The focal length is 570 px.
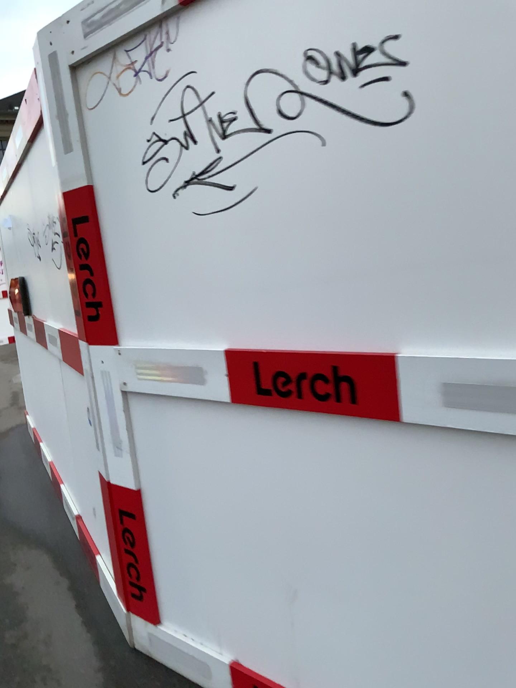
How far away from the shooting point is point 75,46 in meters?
1.68

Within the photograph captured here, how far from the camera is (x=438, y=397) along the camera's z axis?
114 centimetres

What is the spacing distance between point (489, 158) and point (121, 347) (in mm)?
1219

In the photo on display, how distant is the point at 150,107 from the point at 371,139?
694 millimetres

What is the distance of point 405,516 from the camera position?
1.27 m

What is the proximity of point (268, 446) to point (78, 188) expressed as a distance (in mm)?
1054

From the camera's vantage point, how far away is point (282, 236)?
4.41 feet

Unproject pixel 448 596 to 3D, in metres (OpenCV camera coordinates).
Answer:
(0.42, 0.56, 1.24)

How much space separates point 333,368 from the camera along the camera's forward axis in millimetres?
1297

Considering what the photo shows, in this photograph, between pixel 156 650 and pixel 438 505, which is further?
pixel 156 650

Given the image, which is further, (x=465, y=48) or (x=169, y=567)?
(x=169, y=567)

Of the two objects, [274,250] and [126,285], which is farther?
[126,285]

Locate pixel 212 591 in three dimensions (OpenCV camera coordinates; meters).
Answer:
(-0.14, 0.79, 1.77)

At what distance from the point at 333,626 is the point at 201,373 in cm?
74

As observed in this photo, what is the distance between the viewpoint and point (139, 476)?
191 centimetres

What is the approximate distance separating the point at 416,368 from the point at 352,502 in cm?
40

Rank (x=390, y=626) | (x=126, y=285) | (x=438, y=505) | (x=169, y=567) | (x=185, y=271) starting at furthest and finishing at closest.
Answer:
(x=169, y=567) > (x=126, y=285) > (x=185, y=271) > (x=390, y=626) > (x=438, y=505)

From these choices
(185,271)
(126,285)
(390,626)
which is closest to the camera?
(390,626)

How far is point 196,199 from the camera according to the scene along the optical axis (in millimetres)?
1501

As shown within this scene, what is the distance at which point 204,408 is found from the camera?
164 centimetres

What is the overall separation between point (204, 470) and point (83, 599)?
4.07ft

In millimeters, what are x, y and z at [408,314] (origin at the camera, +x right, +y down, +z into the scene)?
(311, -45, 1170)

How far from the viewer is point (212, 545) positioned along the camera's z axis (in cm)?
173
